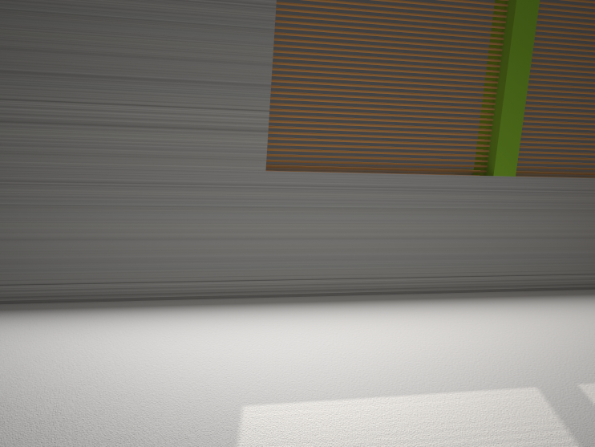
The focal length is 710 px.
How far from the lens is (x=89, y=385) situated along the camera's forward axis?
264cm

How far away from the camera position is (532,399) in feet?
9.21

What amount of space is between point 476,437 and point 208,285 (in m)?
1.58

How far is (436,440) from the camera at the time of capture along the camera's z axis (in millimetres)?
2461

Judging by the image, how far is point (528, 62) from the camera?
3.74 m

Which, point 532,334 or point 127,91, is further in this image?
point 532,334

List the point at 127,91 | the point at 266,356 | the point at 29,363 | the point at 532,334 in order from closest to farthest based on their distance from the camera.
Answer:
the point at 29,363
the point at 266,356
the point at 127,91
the point at 532,334

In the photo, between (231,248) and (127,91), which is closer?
(127,91)

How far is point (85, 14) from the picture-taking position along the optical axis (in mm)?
3102

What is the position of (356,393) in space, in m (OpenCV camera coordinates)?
(0.22, 0.65, 2.74)

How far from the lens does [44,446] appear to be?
224 cm

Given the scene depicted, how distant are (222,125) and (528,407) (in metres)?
1.82

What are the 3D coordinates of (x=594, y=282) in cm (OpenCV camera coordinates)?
(174, 34, 422)

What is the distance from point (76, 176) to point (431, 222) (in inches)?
72.6

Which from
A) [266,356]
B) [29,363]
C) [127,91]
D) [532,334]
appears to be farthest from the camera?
[532,334]

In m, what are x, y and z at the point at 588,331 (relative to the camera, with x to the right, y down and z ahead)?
(1.44, 0.53, 3.57)

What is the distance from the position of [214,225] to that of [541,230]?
1861 millimetres

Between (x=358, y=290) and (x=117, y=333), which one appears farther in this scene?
(x=358, y=290)

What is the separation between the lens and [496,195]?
3895mm

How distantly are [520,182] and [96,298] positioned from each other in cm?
232

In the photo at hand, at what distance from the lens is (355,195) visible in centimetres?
367

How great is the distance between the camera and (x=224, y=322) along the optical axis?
10.9ft

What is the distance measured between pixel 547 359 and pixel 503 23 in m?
1.75
